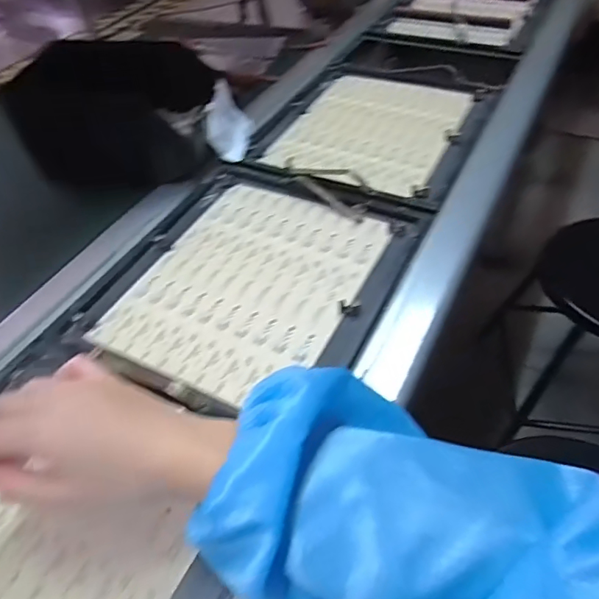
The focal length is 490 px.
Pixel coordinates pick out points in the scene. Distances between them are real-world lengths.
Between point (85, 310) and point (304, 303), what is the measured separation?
0.212 m

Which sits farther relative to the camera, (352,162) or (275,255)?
(352,162)

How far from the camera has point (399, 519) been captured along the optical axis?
0.277m

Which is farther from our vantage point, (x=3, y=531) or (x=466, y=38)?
(x=466, y=38)

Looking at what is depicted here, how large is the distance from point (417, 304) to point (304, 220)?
0.171 m

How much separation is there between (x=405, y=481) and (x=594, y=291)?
907 mm

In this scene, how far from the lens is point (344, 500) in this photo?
28.0 centimetres

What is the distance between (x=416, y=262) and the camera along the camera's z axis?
1.571ft

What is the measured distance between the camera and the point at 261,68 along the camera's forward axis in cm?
78.1

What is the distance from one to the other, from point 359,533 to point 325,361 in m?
0.163

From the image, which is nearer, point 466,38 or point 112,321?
point 112,321

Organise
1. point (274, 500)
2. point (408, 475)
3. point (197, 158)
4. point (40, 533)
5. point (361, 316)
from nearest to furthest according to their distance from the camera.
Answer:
point (274, 500)
point (408, 475)
point (40, 533)
point (361, 316)
point (197, 158)

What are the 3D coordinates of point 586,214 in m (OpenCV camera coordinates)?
(0.856, -0.253, 1.464)

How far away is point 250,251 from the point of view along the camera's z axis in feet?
1.704

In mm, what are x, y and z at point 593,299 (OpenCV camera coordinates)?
(603, -1, 1009)

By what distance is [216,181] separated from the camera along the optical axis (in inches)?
23.21

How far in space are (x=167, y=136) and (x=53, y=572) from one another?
421mm

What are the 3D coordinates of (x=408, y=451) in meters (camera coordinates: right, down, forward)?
(0.068, 0.095, 0.308)

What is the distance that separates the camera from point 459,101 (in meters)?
0.666

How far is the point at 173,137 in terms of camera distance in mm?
545

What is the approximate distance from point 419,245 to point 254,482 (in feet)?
1.041

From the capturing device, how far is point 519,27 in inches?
31.81

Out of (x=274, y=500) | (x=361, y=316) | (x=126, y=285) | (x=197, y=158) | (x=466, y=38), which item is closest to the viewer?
(x=274, y=500)
